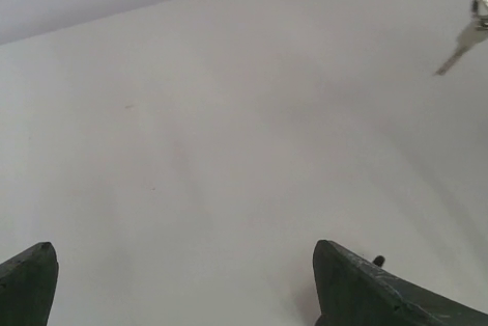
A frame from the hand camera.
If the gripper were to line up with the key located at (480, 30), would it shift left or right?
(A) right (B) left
A

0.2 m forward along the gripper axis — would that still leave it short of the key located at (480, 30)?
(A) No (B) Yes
A

